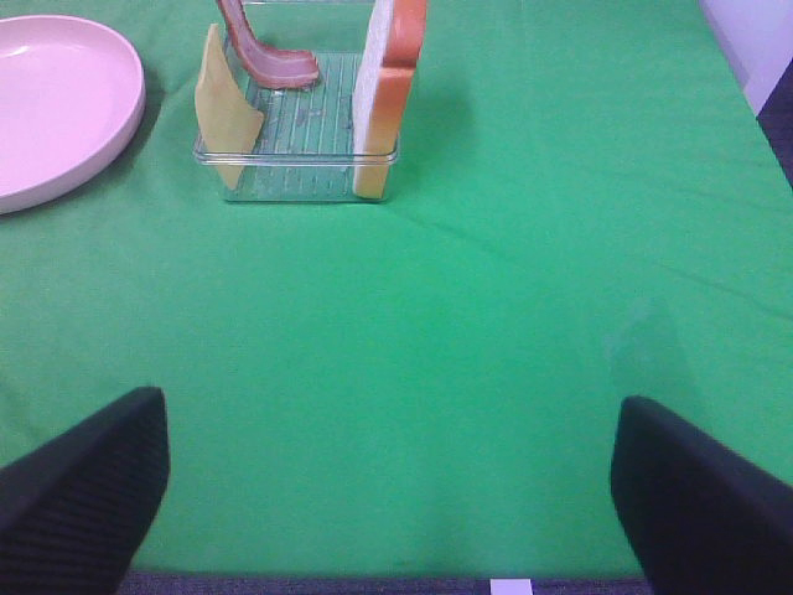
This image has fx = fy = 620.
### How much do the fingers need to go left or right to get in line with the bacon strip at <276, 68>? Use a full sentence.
The sideways correction needed to align the end effector with the bacon strip at <276, 68> is 88mm to the left.

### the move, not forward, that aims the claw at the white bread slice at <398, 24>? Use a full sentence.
Aiming the tool tip at the white bread slice at <398, 24> without moving forward requires 6mm to the right and 79mm up.

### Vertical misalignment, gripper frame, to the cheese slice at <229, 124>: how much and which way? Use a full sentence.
Aligning the fingers with the cheese slice at <229, 124>, as seen in the wrist camera, takes a vertical move of 16mm up.

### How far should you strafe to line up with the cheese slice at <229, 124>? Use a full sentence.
I need to move sideways to line up with the cheese slice at <229, 124>, and the move is 109mm to the left.

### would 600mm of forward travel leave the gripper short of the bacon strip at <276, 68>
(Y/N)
N

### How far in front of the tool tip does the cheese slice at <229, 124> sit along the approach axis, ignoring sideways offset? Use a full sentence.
Looking down the gripper's axis, the fingertips are behind the cheese slice at <229, 124> by 343mm.

